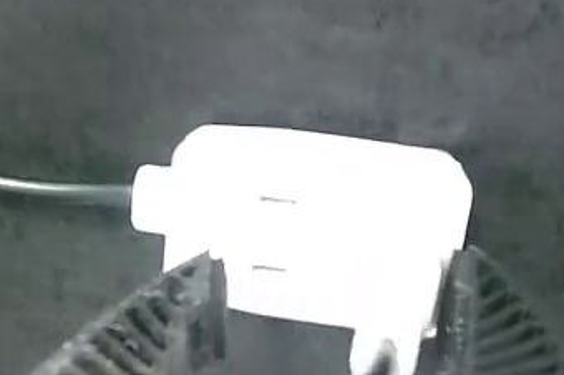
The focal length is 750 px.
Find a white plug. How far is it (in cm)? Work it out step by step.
Location: (337, 231)
Endpoints: (143, 165), (442, 281)
Span in the image = sqrt((442 - 143)^2 + (281 - 165)^2) = 321 px
Physical span: about 5.8 cm
Distance = focal length * physical span / span in the image = 750 * 5.8 / 321 = 13.6 cm
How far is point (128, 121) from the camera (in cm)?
14.0
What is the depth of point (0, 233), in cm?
14.8
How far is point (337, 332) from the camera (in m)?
0.145
